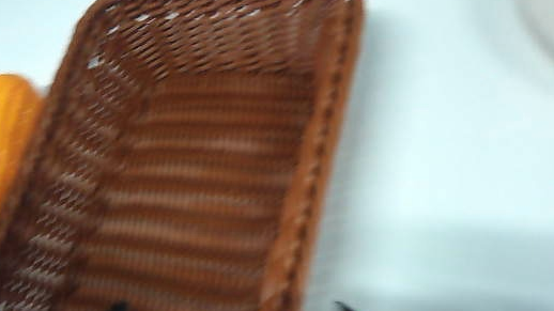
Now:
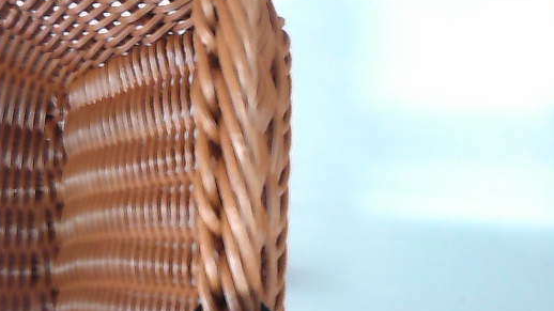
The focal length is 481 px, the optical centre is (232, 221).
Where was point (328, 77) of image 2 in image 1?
hidden
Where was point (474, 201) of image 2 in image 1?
[440, 141]
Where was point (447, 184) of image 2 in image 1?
[420, 130]
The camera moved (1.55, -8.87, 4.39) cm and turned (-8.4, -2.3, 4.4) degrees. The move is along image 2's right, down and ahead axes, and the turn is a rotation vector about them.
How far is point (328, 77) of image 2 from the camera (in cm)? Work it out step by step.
Match in image 1: hidden, so can't triangulate
Estimated depth ≈ 27.1 cm
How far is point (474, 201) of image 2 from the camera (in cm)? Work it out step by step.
Match in image 1: (440, 141)
Lens distortion: small
Corrected for the turn = (440, 141) rotated by (8.4, 2.3, -4.4) degrees = (462, 46)
Disparity in y = 46 - 201 = -155 px
Pixels from centre = 46 - 221 = -175 px
Depth = (focal length × move down - pixels from centre × move ahead) / disparity = (481 × (-8.87) - (-175) × 4.39) / (-155) = (-4266.47 - (-768.25)) / (-155) = -3498.22 / (-155) = 22.6 cm
